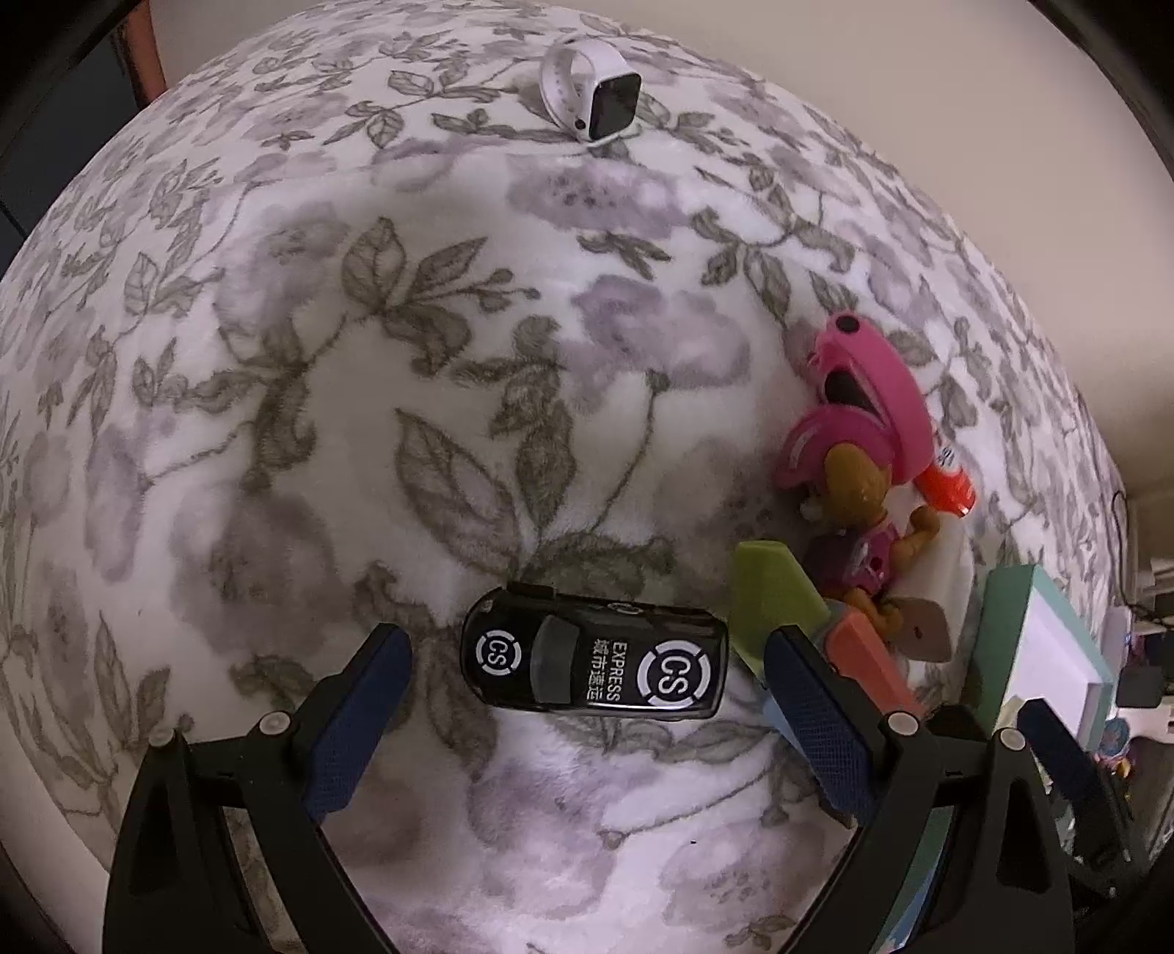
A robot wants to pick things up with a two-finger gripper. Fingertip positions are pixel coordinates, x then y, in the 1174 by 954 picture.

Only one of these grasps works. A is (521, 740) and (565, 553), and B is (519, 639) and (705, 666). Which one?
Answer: A

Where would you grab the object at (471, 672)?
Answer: [[580, 743], [594, 550]]

